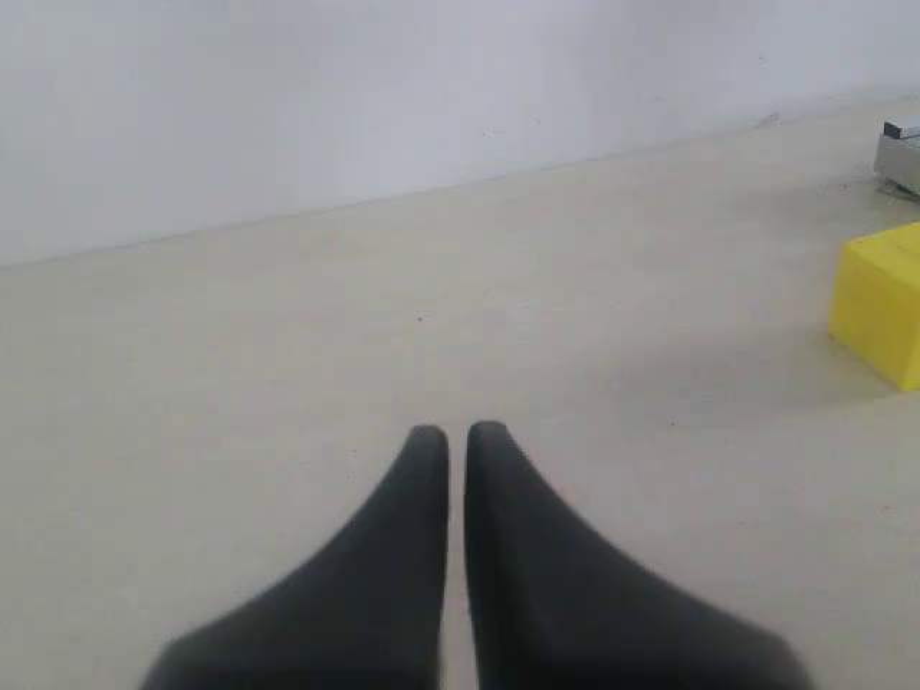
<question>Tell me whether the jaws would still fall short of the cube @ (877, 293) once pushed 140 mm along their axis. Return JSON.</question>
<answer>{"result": true}</answer>
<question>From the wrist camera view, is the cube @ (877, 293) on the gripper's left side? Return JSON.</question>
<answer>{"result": false}</answer>
